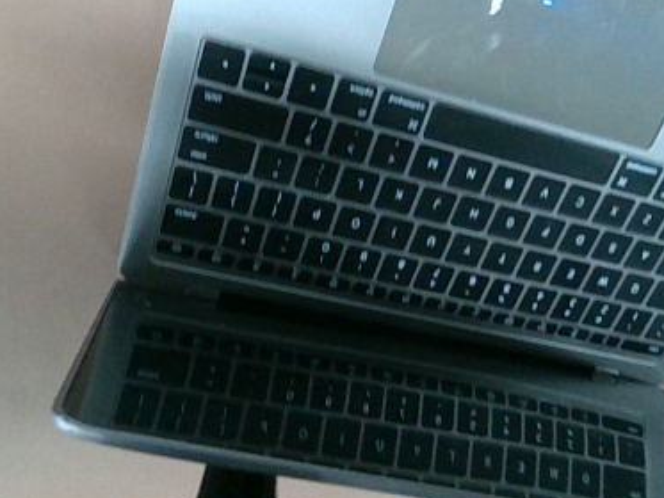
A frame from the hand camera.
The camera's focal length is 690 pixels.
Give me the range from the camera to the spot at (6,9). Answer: 25.6 centimeters
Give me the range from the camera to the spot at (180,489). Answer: 38.6 centimeters
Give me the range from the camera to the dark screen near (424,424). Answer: 25.7 centimeters
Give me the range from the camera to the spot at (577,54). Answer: 29.4 centimeters
